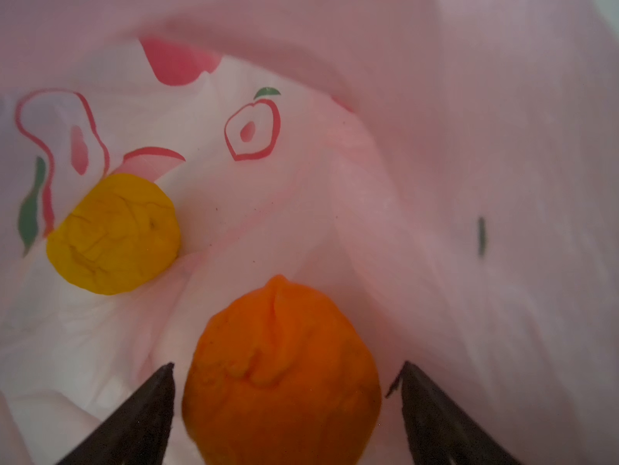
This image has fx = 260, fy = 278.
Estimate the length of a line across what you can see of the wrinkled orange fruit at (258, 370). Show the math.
Actual size ≈ 6.4 cm
Edges: (189, 370), (377, 370)
Size in pixels = 377 - 189 = 188 px
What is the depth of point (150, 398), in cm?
7.7
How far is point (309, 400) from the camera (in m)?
0.078
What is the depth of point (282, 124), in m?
0.193
